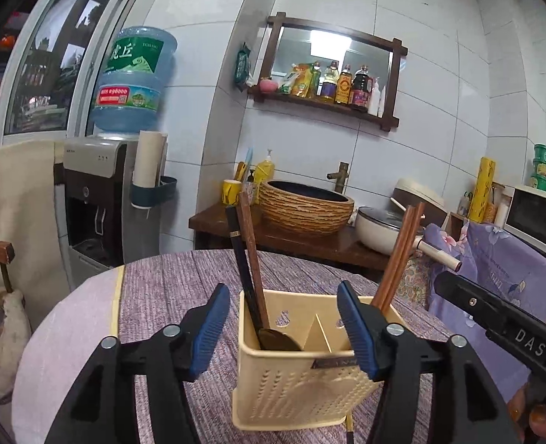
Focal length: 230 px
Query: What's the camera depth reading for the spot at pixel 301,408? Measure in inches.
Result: Roughly 6.1 inches
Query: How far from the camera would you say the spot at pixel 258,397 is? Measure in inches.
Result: Roughly 5.7 inches
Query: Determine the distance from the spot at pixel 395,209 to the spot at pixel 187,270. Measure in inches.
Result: Roughly 37.0 inches
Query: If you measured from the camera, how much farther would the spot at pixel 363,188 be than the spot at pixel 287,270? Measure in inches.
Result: Roughly 22.3 inches
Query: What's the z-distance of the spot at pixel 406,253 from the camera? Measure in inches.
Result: Roughly 7.7 inches
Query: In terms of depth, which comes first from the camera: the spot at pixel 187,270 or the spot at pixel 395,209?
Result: The spot at pixel 187,270
